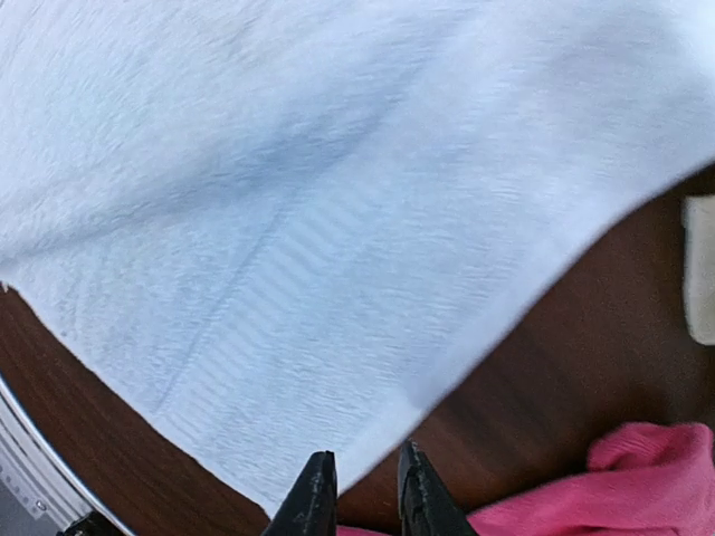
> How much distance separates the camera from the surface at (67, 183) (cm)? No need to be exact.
Maybe 13 cm.
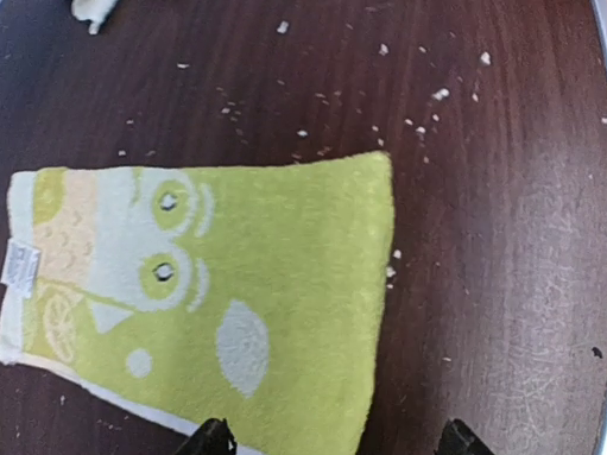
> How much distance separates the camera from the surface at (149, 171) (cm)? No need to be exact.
Maybe 20 cm.
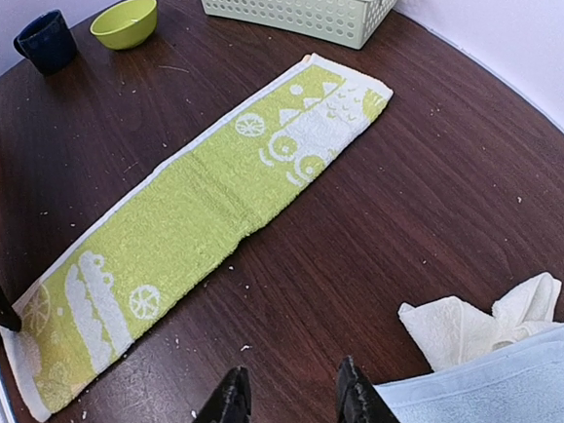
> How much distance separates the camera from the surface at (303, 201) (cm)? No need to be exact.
Maybe 29 cm.
